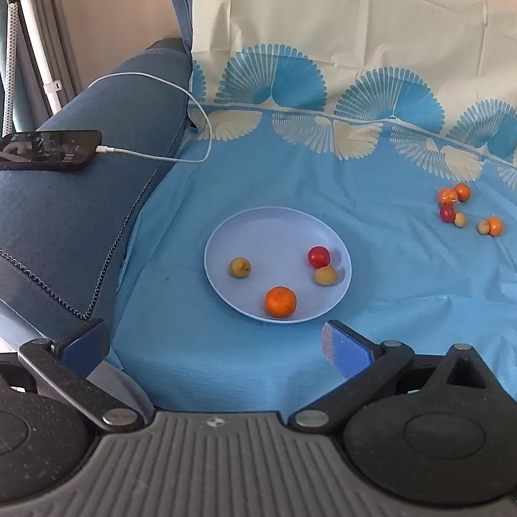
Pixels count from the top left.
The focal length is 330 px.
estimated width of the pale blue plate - 8 inches.
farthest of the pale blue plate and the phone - The pale blue plate.
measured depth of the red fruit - 17 inches.
